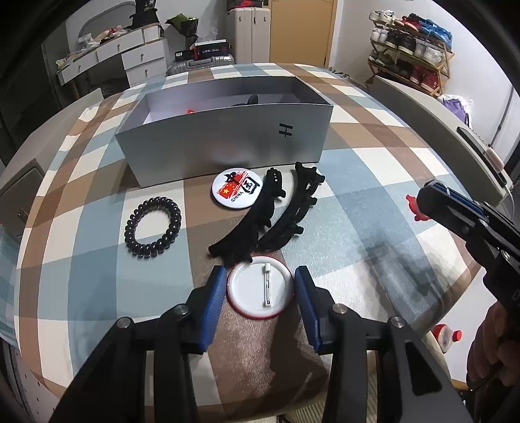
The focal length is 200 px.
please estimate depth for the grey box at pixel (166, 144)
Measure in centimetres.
13.8 centimetres.
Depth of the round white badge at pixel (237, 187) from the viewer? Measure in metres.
I'd say 0.160 metres.
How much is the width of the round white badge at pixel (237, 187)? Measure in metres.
Around 0.040 metres, I'd say.
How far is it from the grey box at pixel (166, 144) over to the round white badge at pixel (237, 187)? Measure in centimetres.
About 6.8 centimetres.
